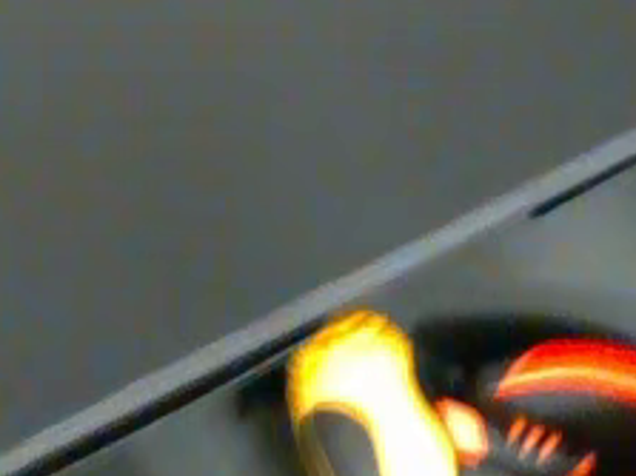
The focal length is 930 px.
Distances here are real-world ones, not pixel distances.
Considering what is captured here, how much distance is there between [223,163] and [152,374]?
0.127 ft

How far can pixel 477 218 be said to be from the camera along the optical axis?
152 mm

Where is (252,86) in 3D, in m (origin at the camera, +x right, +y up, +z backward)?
(-0.011, 0.027, -0.168)

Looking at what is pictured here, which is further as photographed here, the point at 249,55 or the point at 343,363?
the point at 343,363

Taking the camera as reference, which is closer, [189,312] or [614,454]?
[189,312]

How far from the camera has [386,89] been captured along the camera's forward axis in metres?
0.16

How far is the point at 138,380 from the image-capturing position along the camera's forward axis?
0.16 m

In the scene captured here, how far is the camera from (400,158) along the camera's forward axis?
0.516ft

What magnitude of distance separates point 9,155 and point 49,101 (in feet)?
0.04

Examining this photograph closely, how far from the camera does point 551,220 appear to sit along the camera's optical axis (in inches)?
9.05

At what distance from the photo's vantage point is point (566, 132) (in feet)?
0.49

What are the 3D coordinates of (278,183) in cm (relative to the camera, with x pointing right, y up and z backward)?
(-0.6, 0.9, -16.3)

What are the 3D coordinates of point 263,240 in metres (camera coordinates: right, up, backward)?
(-0.009, -0.001, -0.161)

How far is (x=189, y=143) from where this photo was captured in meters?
0.17

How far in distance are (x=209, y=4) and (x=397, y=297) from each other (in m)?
0.10

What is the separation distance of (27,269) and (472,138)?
3.30 inches

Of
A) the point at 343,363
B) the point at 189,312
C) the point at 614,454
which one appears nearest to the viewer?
the point at 189,312

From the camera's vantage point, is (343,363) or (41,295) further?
(343,363)

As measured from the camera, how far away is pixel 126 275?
168 millimetres

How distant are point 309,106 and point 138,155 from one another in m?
0.03

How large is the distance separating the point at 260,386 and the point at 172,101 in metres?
0.10

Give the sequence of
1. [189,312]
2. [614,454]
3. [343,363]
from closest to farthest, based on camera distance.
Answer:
[189,312]
[343,363]
[614,454]

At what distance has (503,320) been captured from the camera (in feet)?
0.77
